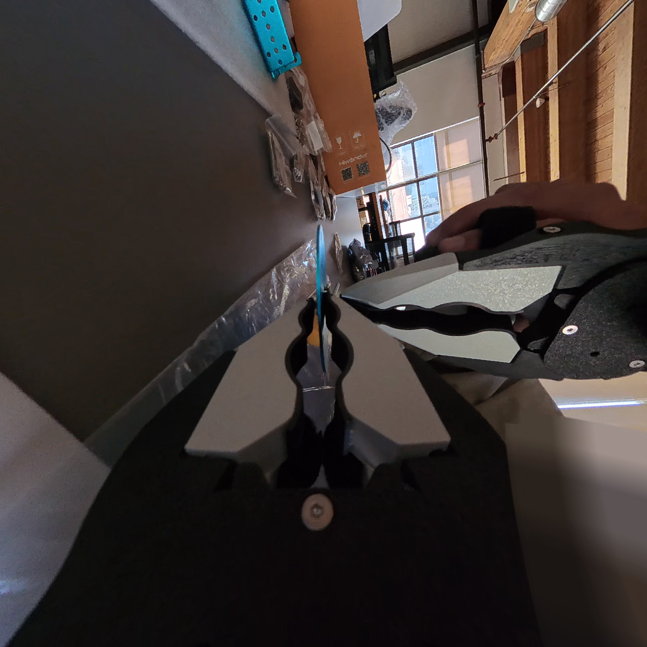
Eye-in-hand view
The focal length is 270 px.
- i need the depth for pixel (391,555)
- Depth: 4.4 centimetres.
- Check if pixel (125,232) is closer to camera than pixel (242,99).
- yes
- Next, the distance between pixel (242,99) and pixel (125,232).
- 15.7 centimetres or so.
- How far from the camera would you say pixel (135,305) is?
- Somewhere near 9.1 centimetres.
